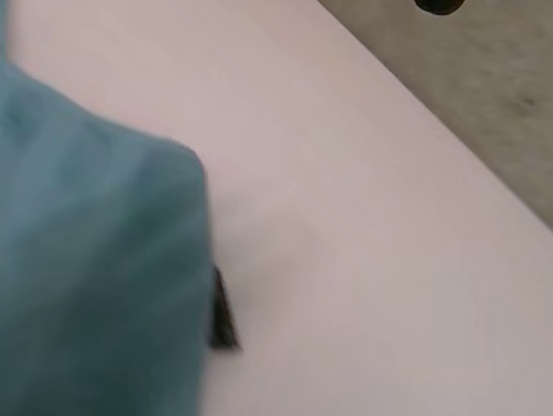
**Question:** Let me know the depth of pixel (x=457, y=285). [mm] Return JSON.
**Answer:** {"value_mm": 529}

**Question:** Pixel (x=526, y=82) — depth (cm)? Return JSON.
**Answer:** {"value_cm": 63.3}

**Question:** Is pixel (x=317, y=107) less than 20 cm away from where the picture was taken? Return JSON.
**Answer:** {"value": false}

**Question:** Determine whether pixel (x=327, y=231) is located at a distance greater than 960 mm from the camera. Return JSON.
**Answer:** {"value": false}

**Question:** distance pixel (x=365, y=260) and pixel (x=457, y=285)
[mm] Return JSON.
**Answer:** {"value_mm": 89}

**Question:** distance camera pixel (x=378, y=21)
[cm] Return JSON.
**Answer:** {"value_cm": 69.3}

